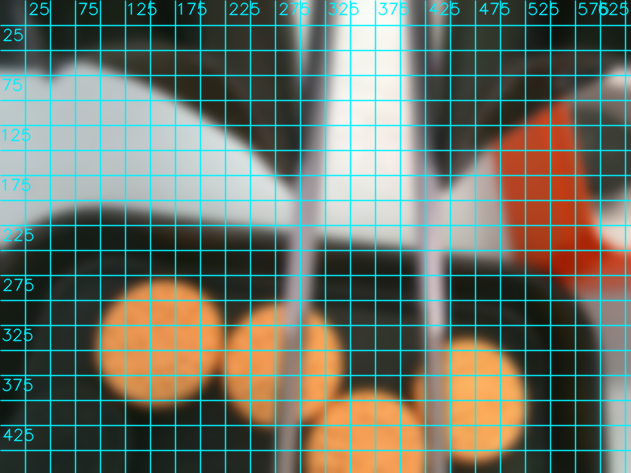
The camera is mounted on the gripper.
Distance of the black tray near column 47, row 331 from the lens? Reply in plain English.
It's roughly 21.3 centimeters from the lens.
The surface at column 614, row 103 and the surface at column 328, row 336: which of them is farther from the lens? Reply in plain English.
Probably the surface at column 614, row 103.
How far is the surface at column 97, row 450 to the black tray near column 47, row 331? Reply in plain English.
They're about 5.3 centimeters apart.
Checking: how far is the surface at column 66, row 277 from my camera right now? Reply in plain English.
Roughly 21.9 centimeters.
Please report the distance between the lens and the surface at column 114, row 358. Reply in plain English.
20.1 centimeters or so.
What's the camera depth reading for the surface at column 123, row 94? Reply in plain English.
25.2 centimeters from the camera.
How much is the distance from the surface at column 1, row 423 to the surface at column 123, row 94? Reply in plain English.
About 14.8 centimeters apart.
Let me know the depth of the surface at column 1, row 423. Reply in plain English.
About 19.7 centimeters.
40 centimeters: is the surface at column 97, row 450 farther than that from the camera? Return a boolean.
False
